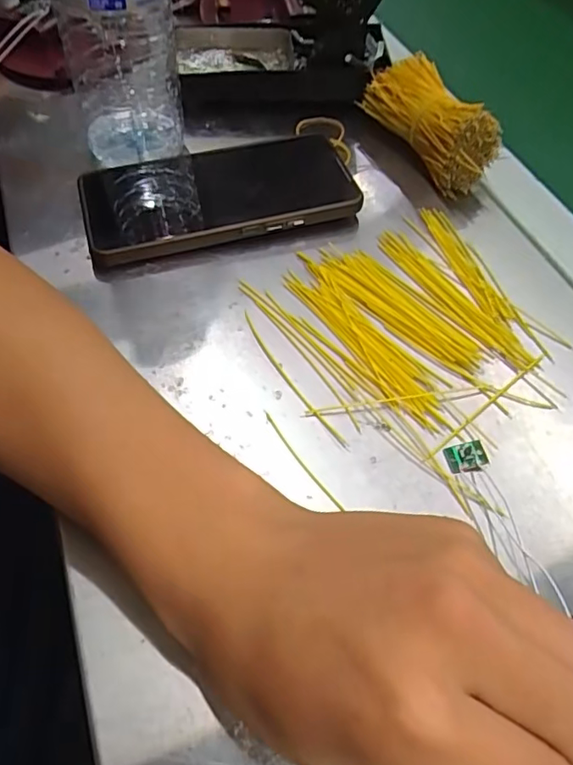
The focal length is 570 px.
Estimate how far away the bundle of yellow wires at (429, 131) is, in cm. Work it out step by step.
Edges: (378, 72), (478, 181)
Physical size: about 9.6 cm
Apparent size = sqrt((478 - 378)^2 + (181 - 72)^2) = 148 px
Depth = focal length * physical size / apparent size = 570 * 9.6 / 148 = 37.0 cm
